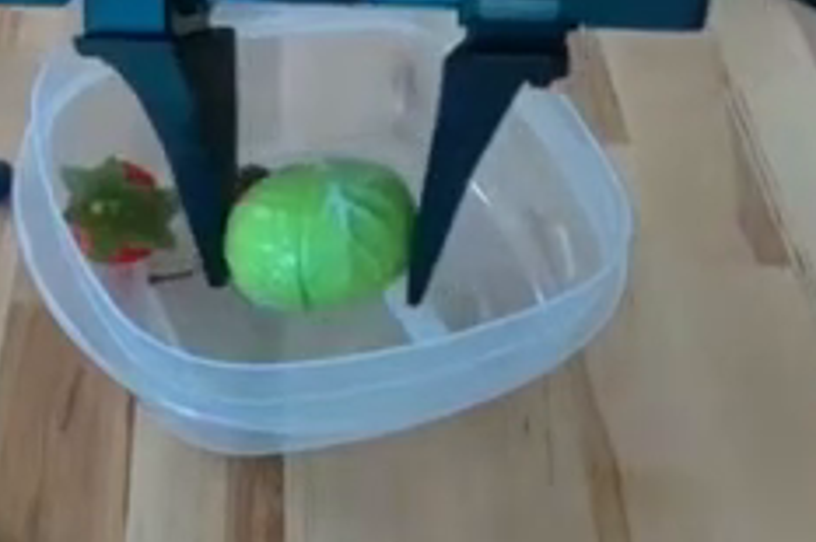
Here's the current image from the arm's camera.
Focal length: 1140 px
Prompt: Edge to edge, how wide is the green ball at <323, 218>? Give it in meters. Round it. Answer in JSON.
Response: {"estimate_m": 0.05}

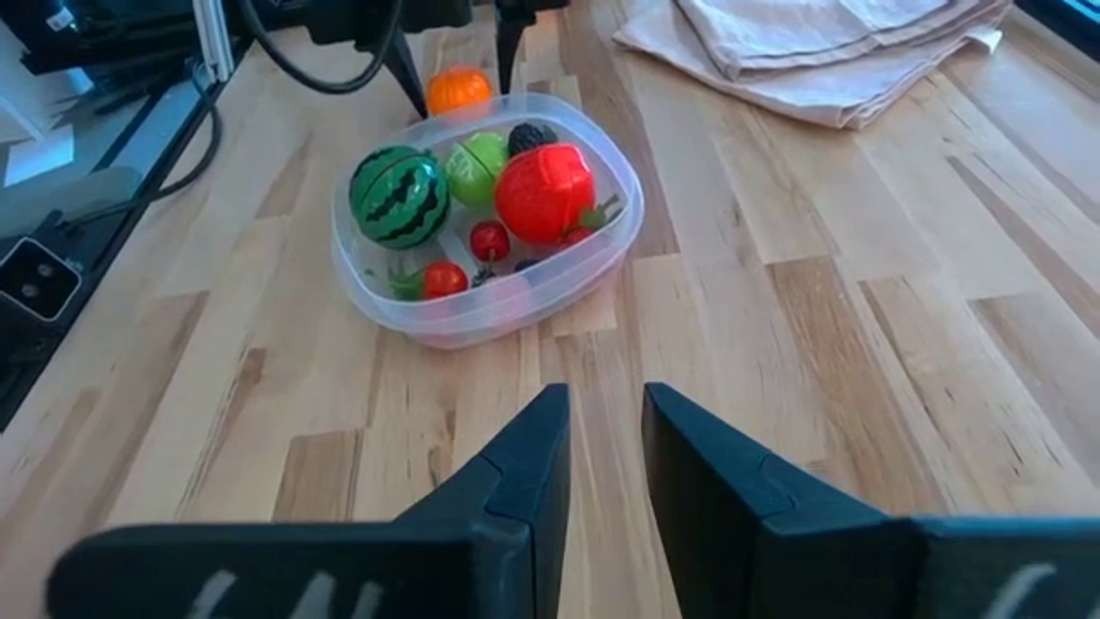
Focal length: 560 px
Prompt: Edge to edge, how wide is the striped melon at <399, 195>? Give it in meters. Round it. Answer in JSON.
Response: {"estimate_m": 0.05}

